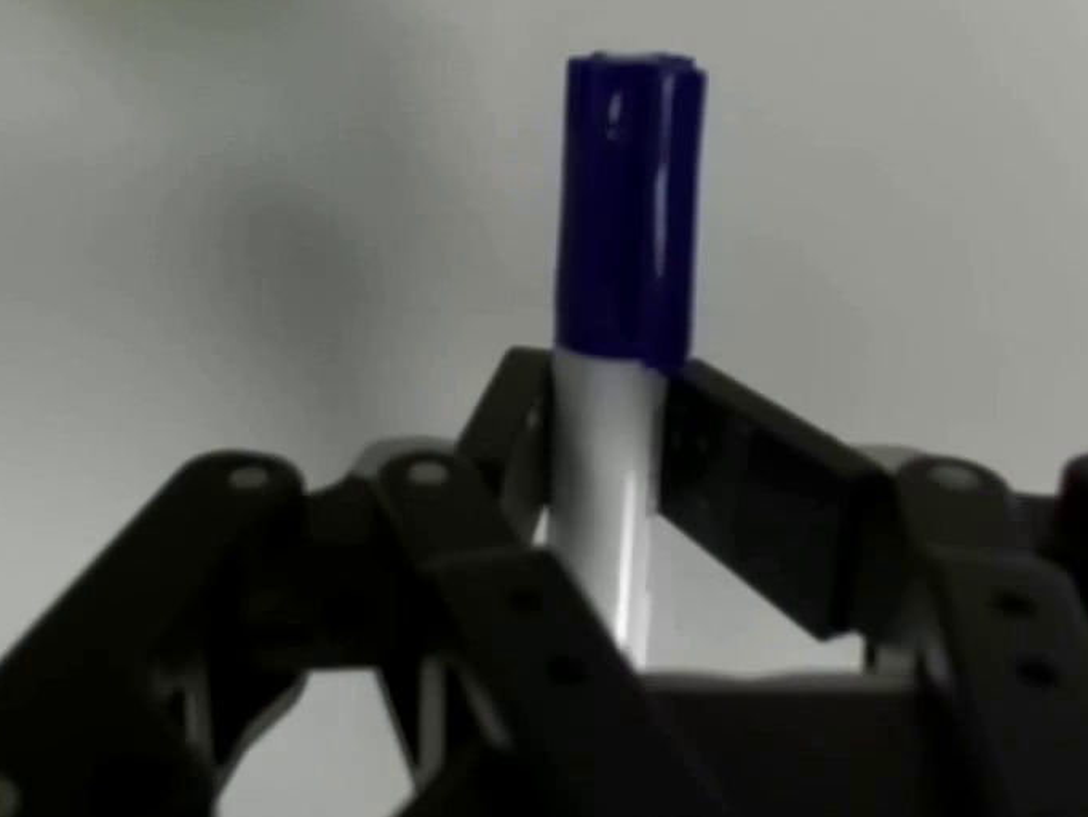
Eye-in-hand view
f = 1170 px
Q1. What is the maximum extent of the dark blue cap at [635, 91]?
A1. 3.9 cm.

